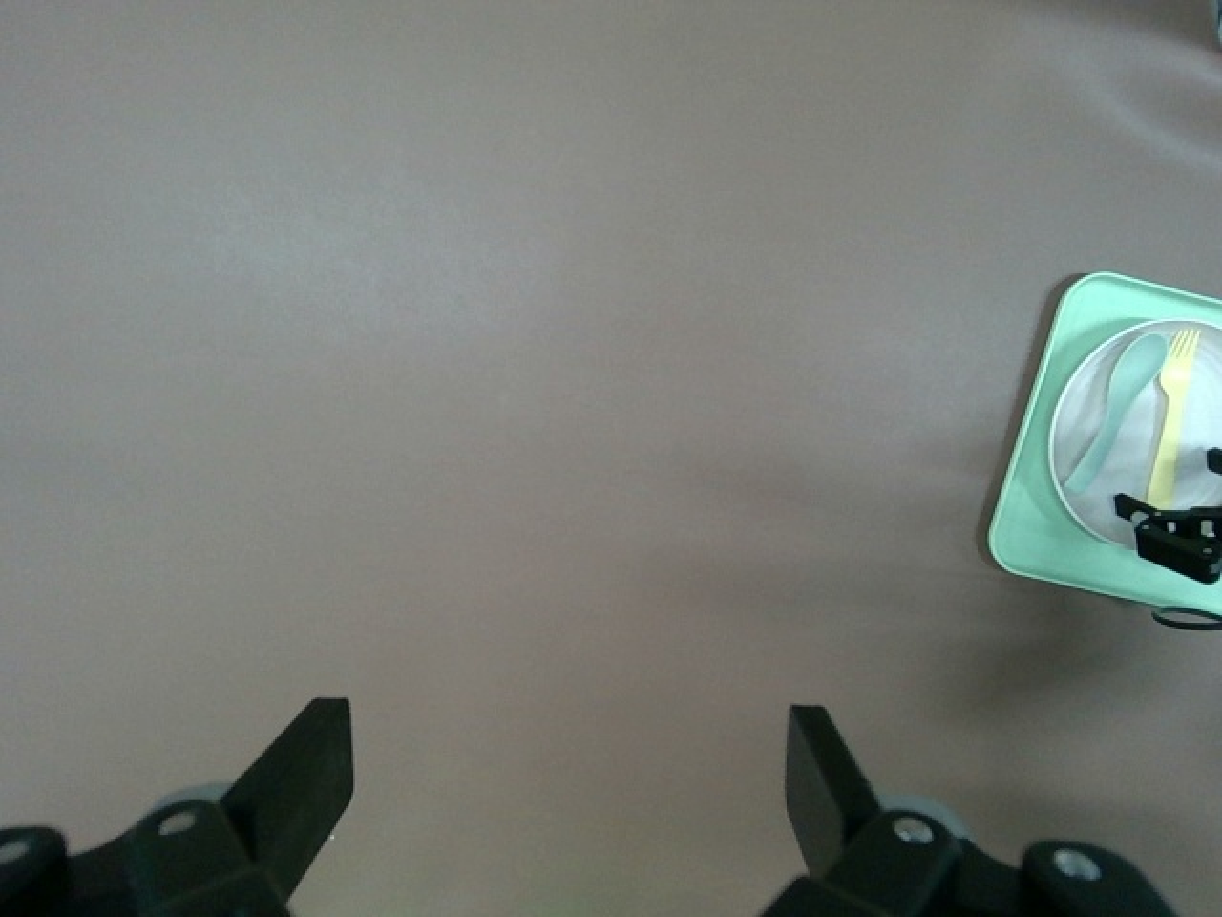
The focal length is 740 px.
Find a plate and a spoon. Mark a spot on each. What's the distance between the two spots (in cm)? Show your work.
Plate: pixel (1079, 411), depth ≈ 63.5 cm
Spoon: pixel (1142, 358), depth ≈ 63.0 cm
Gap across the image ≈ 6.9 cm
Depth gap = 63.5 - 63.0 = 0.5 cm
Straight-line distance = √(gap across the image² + depth gap²) = √(6.9² + 0.5²) = 6.9 cm
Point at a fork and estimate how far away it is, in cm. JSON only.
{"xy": [1177, 373], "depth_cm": 63.3}
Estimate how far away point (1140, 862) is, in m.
0.700
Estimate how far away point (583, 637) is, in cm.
64.9
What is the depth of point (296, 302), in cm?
60.4
